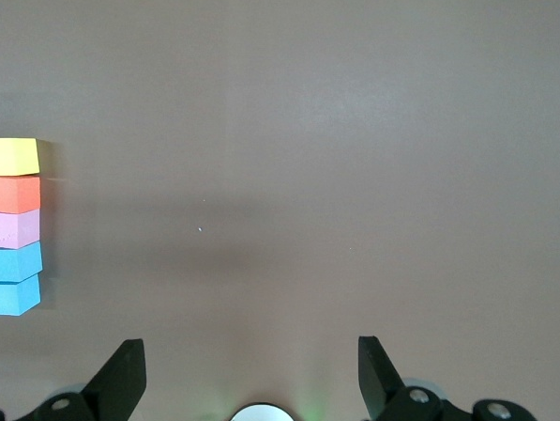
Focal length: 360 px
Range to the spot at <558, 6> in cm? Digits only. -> 59.3
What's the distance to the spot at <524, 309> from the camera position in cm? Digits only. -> 69.1
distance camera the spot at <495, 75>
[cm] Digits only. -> 61.5
